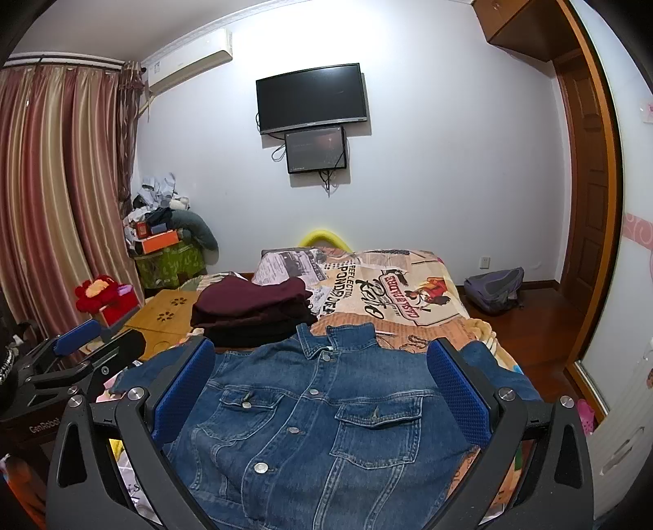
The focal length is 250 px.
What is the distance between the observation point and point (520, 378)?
0.336 meters

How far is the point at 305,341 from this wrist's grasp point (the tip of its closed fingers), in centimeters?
42.9

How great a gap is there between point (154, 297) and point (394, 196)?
5.090 ft

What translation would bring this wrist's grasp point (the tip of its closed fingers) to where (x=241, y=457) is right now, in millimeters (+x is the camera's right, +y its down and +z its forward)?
(-100, 204, 119)

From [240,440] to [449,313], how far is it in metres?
0.657

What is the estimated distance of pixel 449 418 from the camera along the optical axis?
0.276m

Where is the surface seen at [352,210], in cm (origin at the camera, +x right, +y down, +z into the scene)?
(23.0, -41.5, 167.9)

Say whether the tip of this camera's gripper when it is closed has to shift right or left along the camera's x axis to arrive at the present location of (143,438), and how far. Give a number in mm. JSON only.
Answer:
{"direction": "left", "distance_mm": 48}

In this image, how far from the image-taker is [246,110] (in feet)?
4.975

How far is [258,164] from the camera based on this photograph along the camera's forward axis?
1661 millimetres

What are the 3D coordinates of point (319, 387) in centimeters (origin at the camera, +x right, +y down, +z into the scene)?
(0.3, 21.2, 42.6)

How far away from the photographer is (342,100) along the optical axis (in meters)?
1.341

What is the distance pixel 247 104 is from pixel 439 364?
197.0cm

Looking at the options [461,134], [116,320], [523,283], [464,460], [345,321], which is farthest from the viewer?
[523,283]

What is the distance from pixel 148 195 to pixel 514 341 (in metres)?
2.883

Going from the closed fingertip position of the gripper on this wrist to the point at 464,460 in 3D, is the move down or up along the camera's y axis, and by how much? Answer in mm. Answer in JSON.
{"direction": "down", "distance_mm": 192}

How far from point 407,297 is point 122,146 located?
7.956 feet

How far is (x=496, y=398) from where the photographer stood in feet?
0.198

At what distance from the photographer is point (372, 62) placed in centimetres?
124.5

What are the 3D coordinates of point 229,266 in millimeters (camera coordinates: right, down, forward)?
(-736, -36, 1991)

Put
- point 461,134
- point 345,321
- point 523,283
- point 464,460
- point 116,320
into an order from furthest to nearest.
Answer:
point 523,283
point 461,134
point 116,320
point 345,321
point 464,460

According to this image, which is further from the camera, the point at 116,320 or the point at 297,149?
the point at 297,149

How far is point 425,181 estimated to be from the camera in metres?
1.516

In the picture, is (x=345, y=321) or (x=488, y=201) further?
(x=488, y=201)

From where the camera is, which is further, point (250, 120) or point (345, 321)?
point (250, 120)

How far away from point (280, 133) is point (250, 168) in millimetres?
338

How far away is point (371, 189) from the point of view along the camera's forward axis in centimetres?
160.4
